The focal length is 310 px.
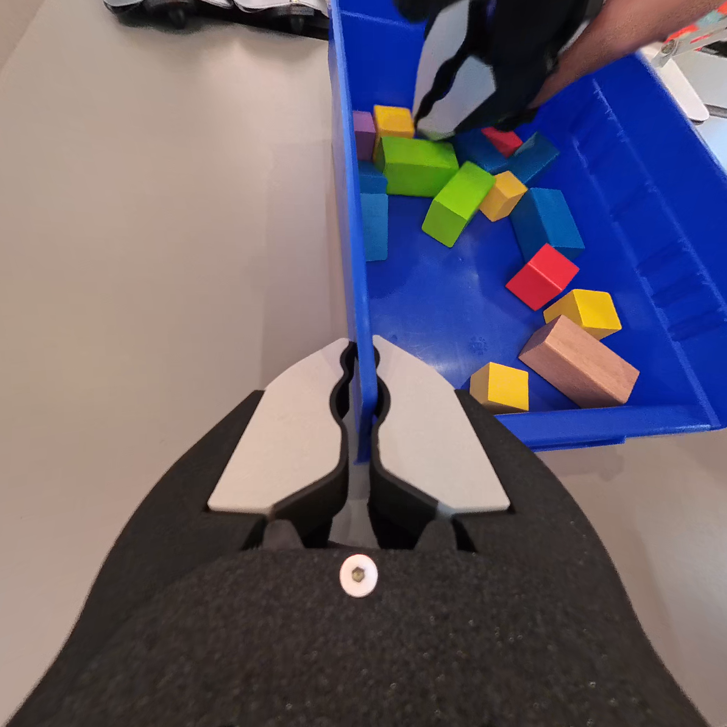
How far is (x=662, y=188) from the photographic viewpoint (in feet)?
0.629

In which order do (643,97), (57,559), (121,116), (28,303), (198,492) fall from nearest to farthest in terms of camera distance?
(198,492), (57,559), (28,303), (643,97), (121,116)

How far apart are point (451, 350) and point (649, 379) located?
124 millimetres

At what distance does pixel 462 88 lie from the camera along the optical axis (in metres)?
0.194

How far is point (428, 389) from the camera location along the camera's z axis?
0.095 m

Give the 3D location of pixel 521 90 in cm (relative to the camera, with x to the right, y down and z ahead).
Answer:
(8.6, -14.9, 16.6)

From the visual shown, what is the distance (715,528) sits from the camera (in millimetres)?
201

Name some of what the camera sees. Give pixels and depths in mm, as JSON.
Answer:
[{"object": "table", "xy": [157, 236], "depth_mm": 209}, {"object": "blue plastic bin", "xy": [649, 220], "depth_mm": 197}, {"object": "red cube", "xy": [543, 275], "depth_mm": 211}, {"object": "brown block", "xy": [578, 362], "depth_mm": 188}]

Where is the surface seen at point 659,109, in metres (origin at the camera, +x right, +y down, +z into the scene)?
(0.188, -0.161, 0.194)

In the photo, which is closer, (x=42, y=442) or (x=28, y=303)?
(x=42, y=442)

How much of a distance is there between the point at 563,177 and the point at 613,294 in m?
0.112

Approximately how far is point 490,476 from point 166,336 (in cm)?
19.3

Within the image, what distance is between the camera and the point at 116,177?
8.65 inches

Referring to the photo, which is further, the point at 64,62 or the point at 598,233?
the point at 64,62

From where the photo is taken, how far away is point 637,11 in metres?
0.150

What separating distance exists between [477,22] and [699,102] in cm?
49.6

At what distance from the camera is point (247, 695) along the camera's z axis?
0.125 feet

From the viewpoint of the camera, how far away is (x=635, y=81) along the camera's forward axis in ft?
0.674
